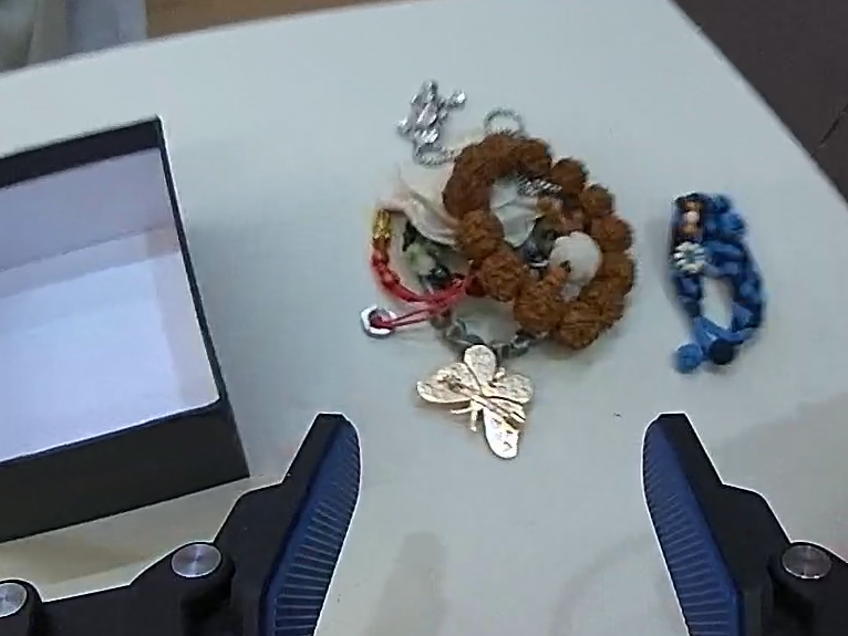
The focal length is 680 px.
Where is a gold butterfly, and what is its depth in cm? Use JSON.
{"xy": [494, 394], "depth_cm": 24.2}
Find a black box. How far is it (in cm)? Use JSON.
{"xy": [58, 374], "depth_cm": 21.0}
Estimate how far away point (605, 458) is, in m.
0.239
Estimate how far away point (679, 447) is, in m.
0.101
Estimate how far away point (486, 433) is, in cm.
23.5
